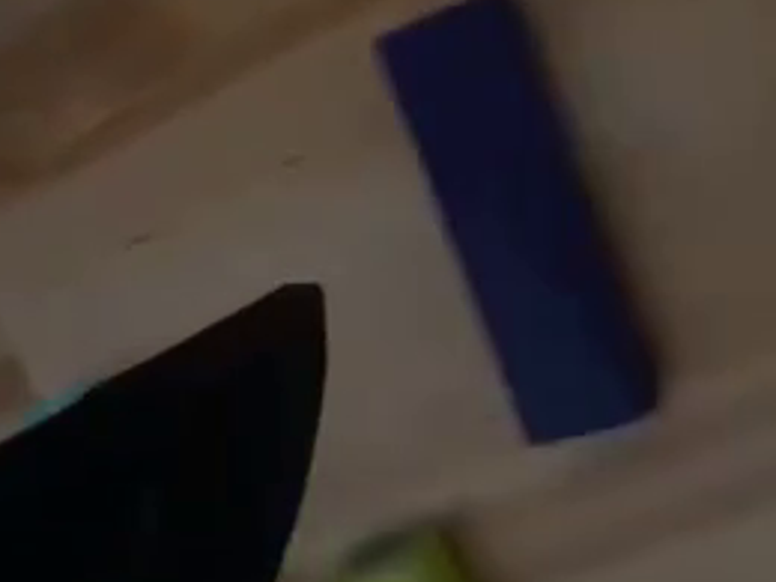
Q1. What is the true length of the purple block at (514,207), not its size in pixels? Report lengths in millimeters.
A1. I'd guess 73 millimeters.

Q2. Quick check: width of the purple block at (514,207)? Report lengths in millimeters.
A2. The purple block at (514,207): about 24 millimeters.

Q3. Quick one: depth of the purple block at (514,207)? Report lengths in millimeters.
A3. Roughly 155 millimeters.

